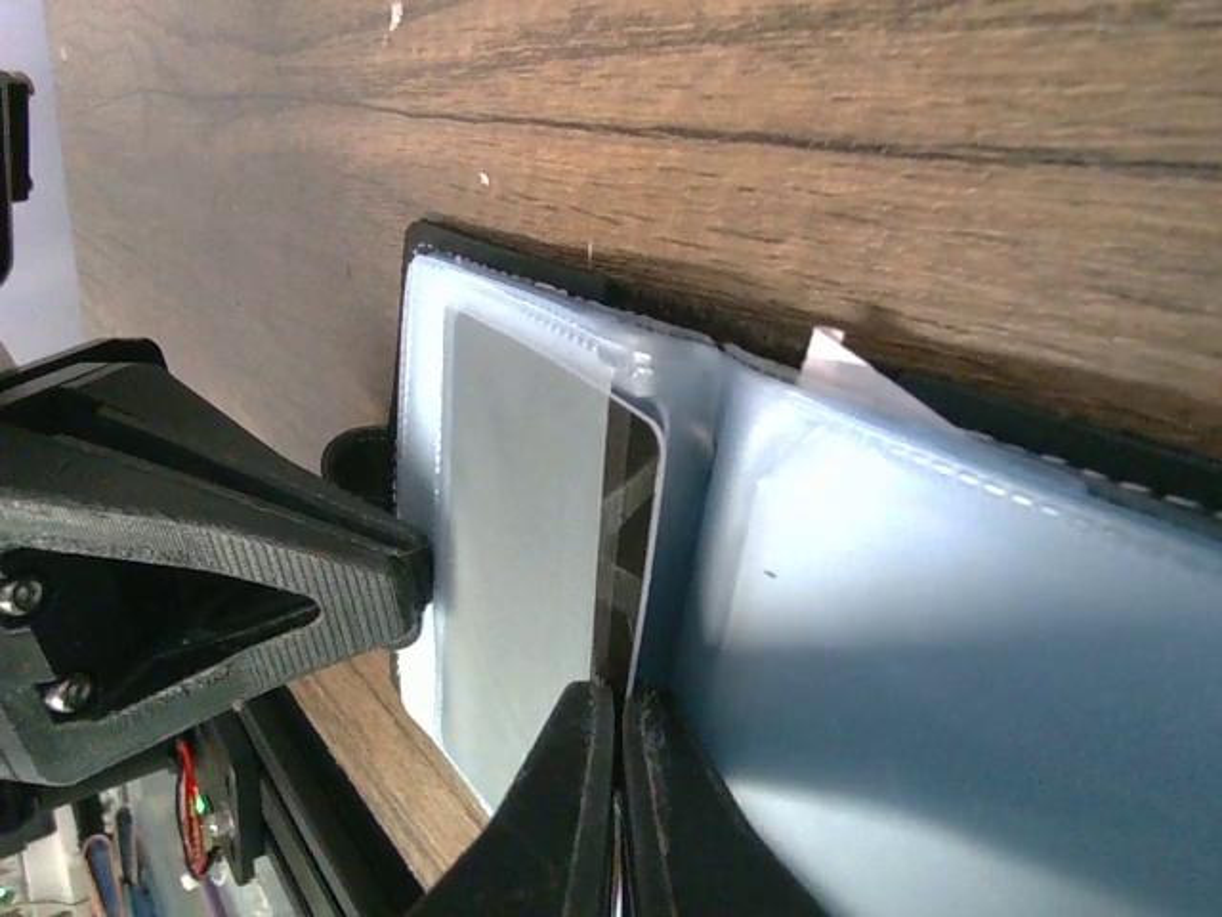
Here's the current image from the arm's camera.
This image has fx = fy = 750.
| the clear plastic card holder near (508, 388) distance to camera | 10.8 centimeters |
